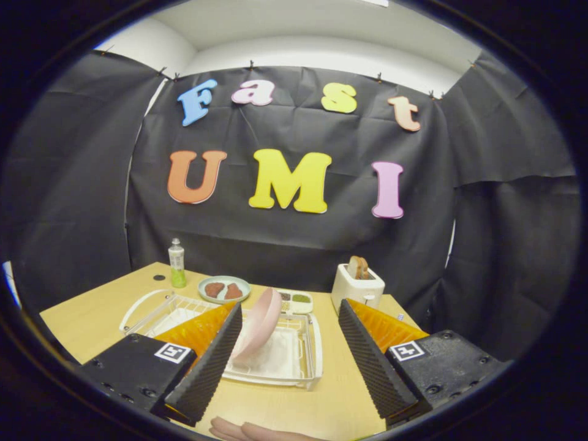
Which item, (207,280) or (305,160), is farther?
(305,160)

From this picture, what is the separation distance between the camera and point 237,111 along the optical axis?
0.821 m

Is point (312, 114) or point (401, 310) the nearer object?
point (401, 310)

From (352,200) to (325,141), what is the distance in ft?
1.111

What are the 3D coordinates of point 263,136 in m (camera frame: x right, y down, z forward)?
(-0.139, -0.446, 0.833)

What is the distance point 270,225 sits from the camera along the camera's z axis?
84.7cm

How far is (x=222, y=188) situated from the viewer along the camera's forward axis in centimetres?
83.9

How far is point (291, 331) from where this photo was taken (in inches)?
18.07

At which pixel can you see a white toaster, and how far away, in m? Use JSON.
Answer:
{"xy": [357, 287], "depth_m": 0.521}

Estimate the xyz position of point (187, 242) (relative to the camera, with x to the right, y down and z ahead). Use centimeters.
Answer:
(-51.1, 11.6, 84.2)

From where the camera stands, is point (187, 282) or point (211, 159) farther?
point (211, 159)

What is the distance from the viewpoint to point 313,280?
841 millimetres

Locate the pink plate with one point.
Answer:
[261, 324]

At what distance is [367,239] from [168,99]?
144.9cm

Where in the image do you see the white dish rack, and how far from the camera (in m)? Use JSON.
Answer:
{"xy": [286, 358], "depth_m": 0.343}

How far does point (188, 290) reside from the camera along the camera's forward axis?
2.058ft

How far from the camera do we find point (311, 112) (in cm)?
82.9

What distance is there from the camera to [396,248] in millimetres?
838

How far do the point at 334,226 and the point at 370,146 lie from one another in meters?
0.476

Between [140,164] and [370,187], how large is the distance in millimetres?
1198

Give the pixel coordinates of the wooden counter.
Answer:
(96, 318)
